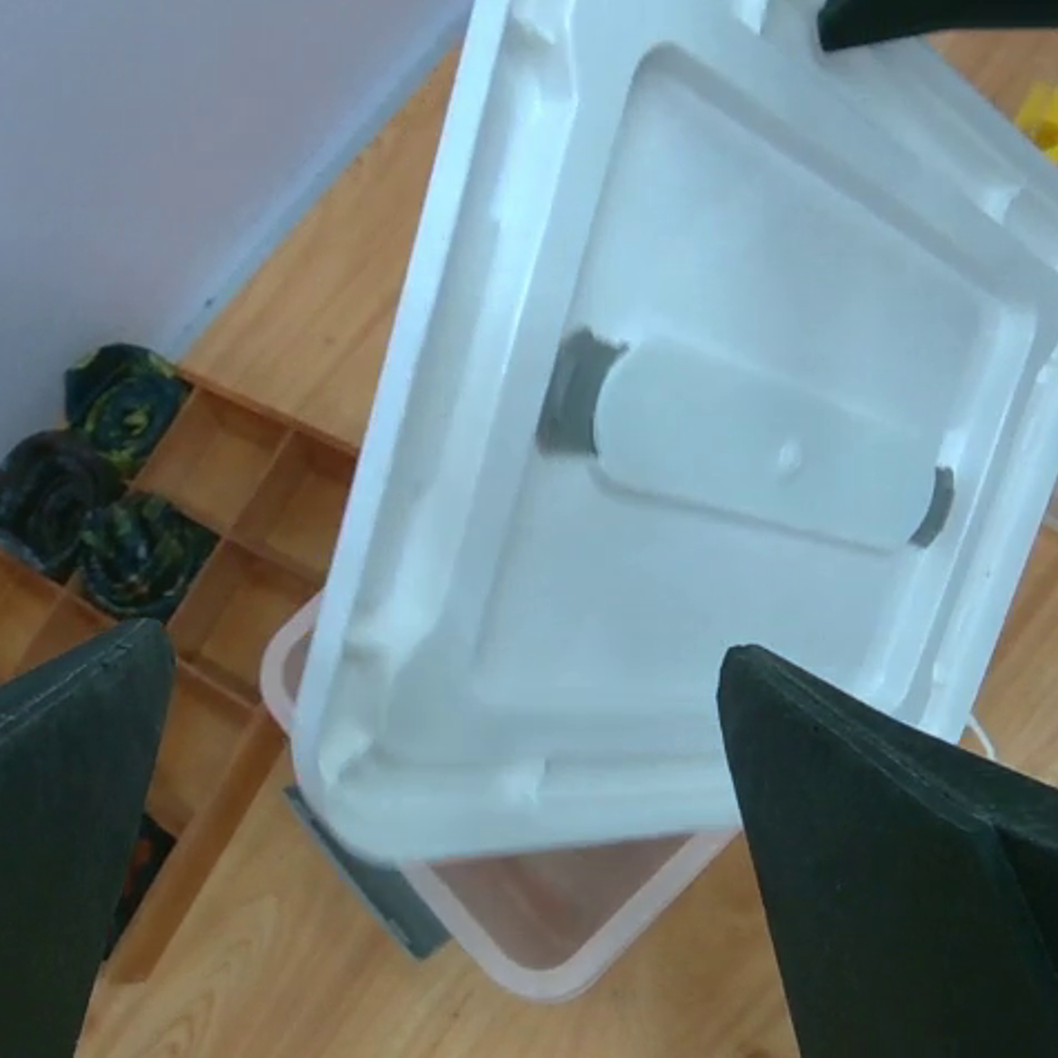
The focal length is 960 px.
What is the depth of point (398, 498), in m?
0.197
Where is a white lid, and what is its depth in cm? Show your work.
Pixel: (756, 314)
Opposite edges: (620, 838), (820, 57)
Span in pixels = √((820 − 620)² + (838 − 57)²) = 806 px
Real span ≈ 20.4 cm
Distance = focal length × real span ÷ span in pixels = 960 × 20.4 ÷ 806 = 24.3 cm
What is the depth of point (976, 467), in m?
0.333
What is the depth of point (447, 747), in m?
0.220
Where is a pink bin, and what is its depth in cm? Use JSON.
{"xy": [547, 912], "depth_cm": 46.8}
